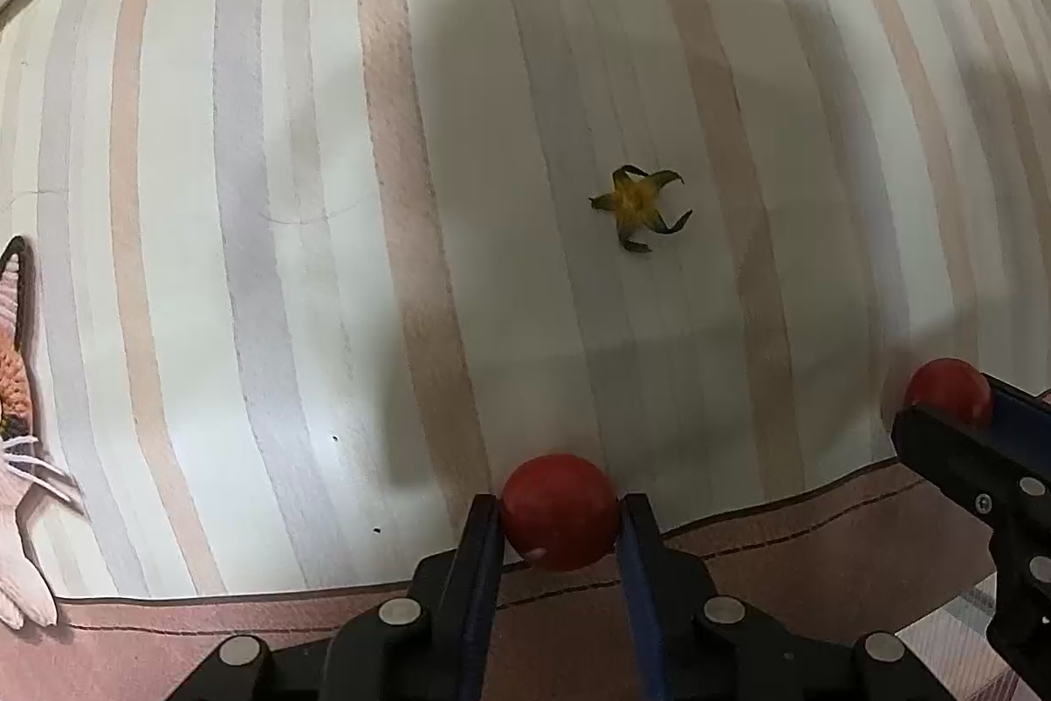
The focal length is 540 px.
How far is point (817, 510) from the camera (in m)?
0.128
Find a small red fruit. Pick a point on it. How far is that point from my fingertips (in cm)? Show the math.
Where the fingertips would meet: at (553, 508), depth ~ 13.1 cm
Small red fruit: at (559, 503), depth ~ 10.8 cm
Ahead = object depth - fingertip depth = 10.8 - 13.1 = -2.3 cm
Right of the fingertips ~ 0.1 cm
Down from the fingertips ~ -0.7 cm
Straight-line distance = sqrt(ahead**2 + right**2 + down**2) = sqrt((-2.3)**2 + 0.1**2 + (-0.7)**2) = 2.4 cm
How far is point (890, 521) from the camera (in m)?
0.130
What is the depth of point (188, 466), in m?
0.114
